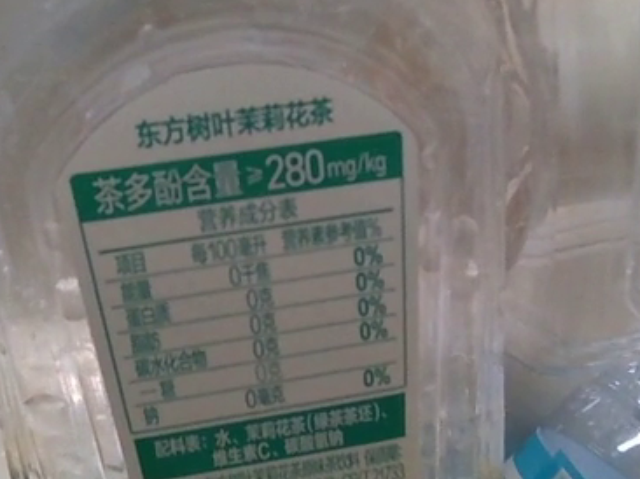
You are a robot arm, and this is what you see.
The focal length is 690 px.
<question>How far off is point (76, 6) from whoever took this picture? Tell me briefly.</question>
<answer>Roughly 10.5cm from the viewpoint.</answer>
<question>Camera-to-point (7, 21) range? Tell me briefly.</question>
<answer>Depth: 10.3cm.</answer>
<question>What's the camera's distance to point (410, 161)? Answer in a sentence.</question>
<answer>The depth is 6.3cm.</answer>
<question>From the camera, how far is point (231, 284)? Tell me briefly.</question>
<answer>Approximately 6.1cm.</answer>
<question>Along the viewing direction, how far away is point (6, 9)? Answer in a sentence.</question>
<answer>The camera is 10.3cm from point (6, 9).</answer>
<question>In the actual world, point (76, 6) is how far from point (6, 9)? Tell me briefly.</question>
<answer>roughly 1.1cm</answer>
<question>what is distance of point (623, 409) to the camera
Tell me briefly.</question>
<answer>Looks like 15.4cm.</answer>
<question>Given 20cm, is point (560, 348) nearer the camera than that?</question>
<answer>Yes.</answer>
